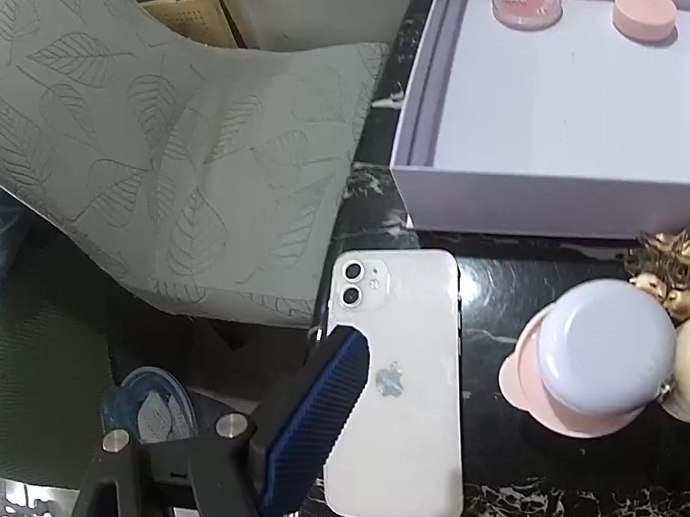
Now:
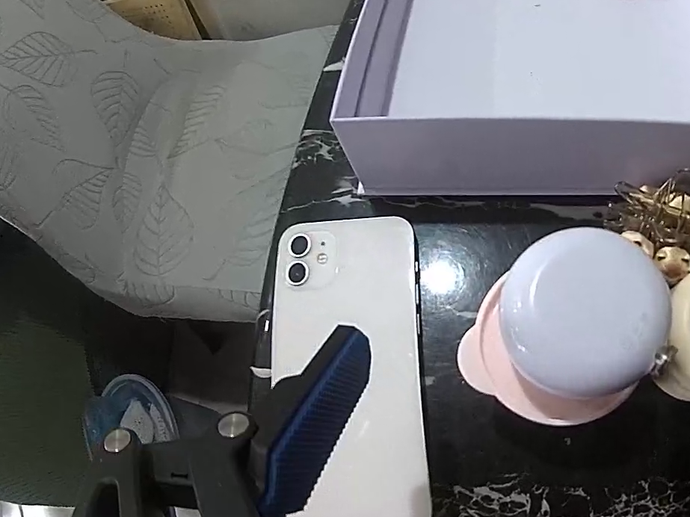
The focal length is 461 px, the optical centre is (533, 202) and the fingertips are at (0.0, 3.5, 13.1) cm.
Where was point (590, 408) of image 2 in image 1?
[605, 424]
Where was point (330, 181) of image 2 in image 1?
[380, 213]
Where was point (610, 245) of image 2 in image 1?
[628, 296]
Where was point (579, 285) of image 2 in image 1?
[603, 326]
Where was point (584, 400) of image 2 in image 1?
[600, 417]
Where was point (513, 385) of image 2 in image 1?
[543, 402]
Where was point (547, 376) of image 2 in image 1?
[572, 396]
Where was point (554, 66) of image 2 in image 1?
[586, 115]
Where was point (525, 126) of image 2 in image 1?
[563, 183]
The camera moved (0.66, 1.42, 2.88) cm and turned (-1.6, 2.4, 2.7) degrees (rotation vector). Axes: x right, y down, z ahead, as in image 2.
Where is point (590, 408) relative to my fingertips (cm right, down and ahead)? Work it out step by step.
In image 1: (605, 424)
Lens distortion: too large to triangulate
Estimated depth ≈ 12.7 cm
Right of the camera ≈ 1.7 cm
Down from the camera ≈ 6.2 cm
Offset = (right, down, depth) − fingertips = (1.7, 6.2, 12.7) − (0.0, 3.5, 13.1) = (1.7, 2.7, -0.4) cm
If I closed now, would that point be between the fingertips? no
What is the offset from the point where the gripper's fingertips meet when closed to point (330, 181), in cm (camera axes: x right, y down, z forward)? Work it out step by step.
In image 1: (380, 213)
Lens distortion: too large to triangulate
Estimated depth ≈ 21.8 cm
Right of the camera ≈ -10.3 cm
Down from the camera ≈ -1.0 cm
Offset = (right, down, depth) − fingertips = (-10.3, -1.0, 21.8) − (0.0, 3.5, 13.1) = (-10.3, -4.5, 8.7) cm
If I closed now, would that point be between the fingertips? no
